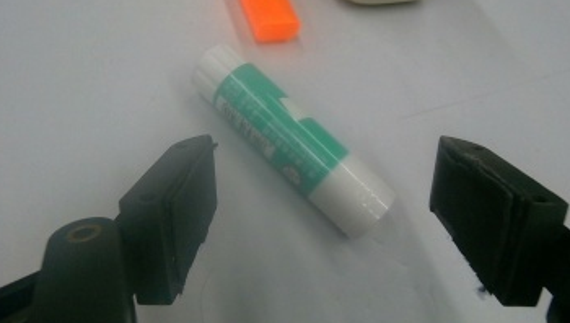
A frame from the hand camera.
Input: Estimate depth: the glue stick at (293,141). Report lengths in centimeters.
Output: approx. 13.7 cm
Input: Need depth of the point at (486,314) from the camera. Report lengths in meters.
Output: approx. 0.151 m
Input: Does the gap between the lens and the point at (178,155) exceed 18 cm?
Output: nope
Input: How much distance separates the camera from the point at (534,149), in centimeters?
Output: approx. 20.3 cm
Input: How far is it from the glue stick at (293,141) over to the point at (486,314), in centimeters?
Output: approx. 11.2 cm
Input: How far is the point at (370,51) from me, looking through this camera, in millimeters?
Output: approx. 204 mm
